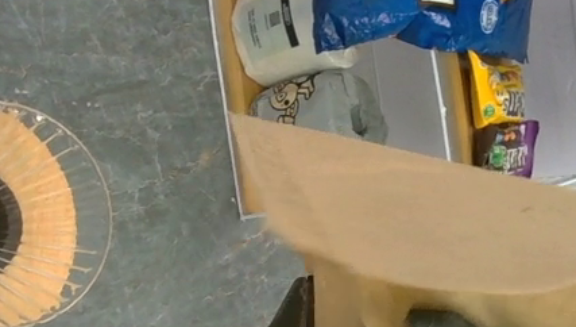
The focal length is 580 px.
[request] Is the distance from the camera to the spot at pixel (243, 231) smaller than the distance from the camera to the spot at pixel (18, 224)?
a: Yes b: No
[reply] b
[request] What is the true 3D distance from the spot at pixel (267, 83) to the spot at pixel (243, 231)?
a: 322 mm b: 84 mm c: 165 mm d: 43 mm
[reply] c
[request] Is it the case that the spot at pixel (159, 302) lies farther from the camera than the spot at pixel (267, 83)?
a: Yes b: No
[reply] b
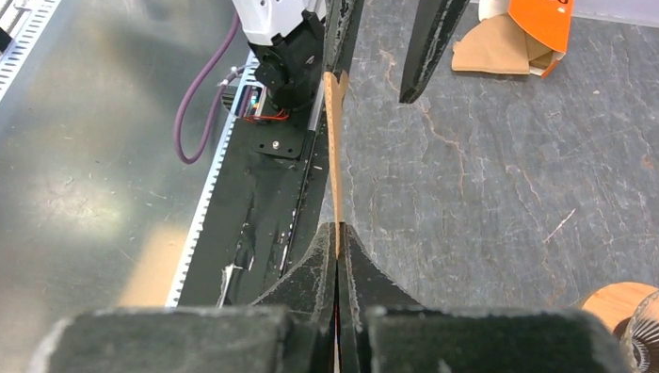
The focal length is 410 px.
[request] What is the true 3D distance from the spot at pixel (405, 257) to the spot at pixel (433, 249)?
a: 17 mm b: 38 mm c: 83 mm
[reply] b
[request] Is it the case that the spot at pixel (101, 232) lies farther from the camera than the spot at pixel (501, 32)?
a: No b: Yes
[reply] a
